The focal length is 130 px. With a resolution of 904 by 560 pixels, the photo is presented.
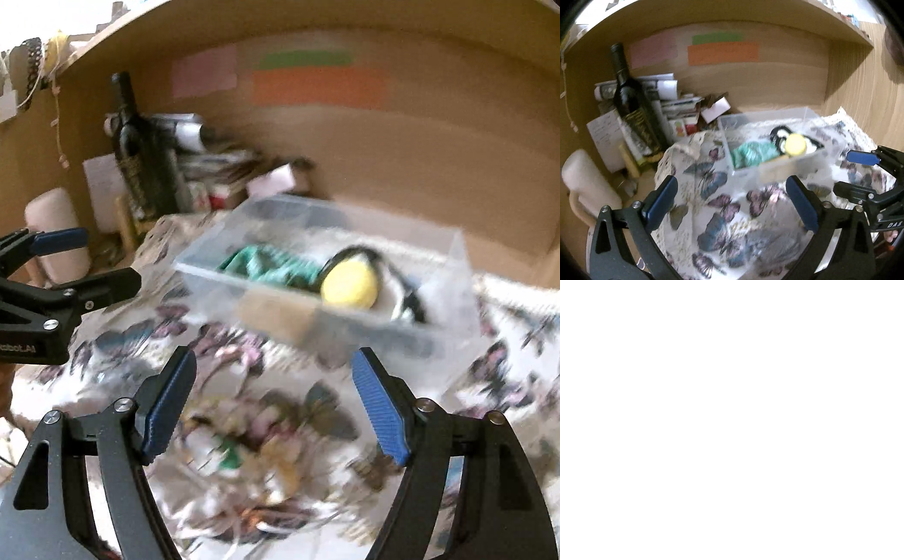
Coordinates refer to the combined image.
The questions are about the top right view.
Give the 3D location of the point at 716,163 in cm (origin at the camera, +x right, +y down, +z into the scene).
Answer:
(-3.2, 5.3, 28.2)

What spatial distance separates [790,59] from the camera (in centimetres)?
35.0

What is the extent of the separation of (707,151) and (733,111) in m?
0.178

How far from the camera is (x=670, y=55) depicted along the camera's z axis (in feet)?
0.927

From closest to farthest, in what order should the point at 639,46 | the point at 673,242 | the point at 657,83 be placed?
the point at 673,242 < the point at 657,83 < the point at 639,46

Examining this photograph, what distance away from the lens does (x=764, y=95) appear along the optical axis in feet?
1.346

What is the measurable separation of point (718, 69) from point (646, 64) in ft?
0.702

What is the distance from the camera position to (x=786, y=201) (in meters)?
0.198

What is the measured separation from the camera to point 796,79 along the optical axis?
0.393 m

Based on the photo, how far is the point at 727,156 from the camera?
0.199 meters

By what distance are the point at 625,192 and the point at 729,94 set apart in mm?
395

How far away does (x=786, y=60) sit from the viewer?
35.1cm

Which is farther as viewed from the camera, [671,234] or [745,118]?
[745,118]

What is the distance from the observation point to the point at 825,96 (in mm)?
442

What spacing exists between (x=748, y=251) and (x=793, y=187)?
0.408 feet

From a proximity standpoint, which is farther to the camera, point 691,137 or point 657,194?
point 691,137

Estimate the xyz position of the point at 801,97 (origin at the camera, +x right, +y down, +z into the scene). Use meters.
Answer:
(0.265, -0.160, 0.436)
